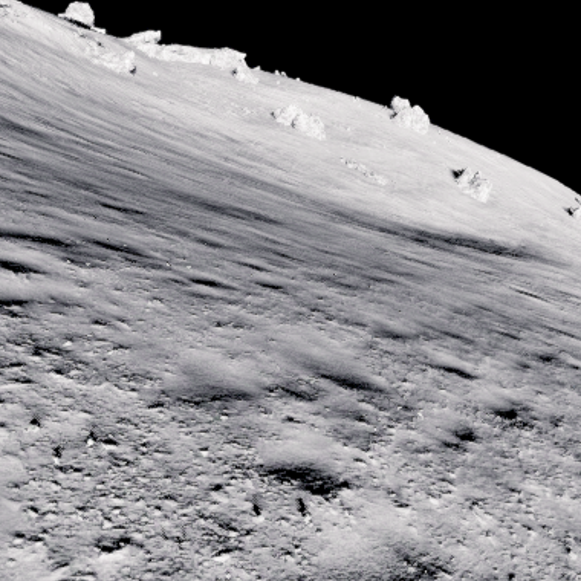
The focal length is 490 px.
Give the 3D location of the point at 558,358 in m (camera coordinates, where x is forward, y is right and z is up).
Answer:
(9.85, 5.78, -1.46)

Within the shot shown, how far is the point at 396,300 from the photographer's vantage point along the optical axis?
10017 mm

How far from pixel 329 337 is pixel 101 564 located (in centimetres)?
443

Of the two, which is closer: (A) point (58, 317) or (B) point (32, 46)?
(A) point (58, 317)

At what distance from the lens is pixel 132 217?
988 centimetres

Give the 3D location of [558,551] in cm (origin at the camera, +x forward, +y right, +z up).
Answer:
(366, 219, -213)

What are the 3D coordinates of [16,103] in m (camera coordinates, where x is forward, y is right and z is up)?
(23.13, -11.64, 7.99)

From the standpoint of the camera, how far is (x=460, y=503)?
386 centimetres

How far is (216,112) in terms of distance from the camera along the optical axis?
57624mm

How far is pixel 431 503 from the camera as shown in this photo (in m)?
3.75

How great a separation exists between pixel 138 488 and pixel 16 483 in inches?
25.0

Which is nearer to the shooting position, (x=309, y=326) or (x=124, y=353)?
(x=124, y=353)

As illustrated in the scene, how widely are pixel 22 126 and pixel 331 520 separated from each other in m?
18.2

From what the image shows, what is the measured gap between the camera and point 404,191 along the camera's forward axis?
55.9 meters

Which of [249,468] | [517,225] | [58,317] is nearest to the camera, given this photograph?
[249,468]

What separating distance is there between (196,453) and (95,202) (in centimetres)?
791

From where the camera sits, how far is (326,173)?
50729mm

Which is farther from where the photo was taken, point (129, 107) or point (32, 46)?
point (32, 46)

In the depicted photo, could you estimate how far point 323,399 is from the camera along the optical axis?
4840 mm

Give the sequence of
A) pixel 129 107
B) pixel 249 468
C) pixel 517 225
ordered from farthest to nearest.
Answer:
pixel 517 225
pixel 129 107
pixel 249 468

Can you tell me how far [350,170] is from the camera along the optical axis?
5551 centimetres

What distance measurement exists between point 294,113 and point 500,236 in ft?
97.7

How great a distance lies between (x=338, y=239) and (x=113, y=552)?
1485cm
